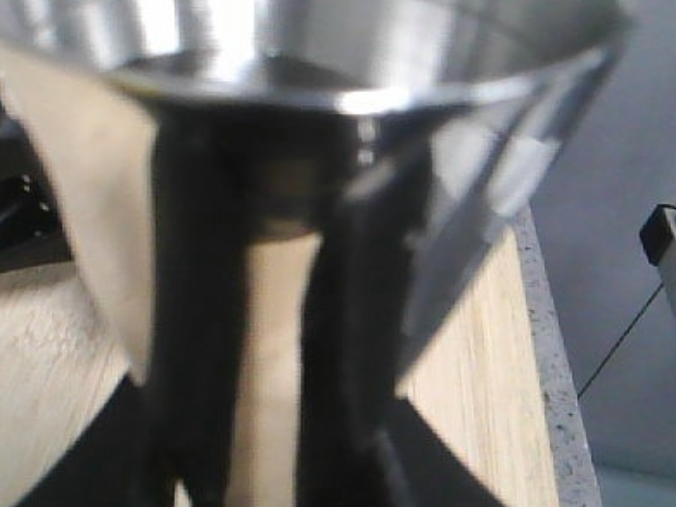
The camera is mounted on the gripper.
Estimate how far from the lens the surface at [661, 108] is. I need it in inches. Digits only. 34.3
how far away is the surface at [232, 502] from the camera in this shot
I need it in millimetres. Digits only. 78
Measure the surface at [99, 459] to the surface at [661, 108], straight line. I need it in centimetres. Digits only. 88.2
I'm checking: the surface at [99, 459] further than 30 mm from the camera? Yes.
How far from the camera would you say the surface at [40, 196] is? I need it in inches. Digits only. 8.1
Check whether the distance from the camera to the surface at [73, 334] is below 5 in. No.
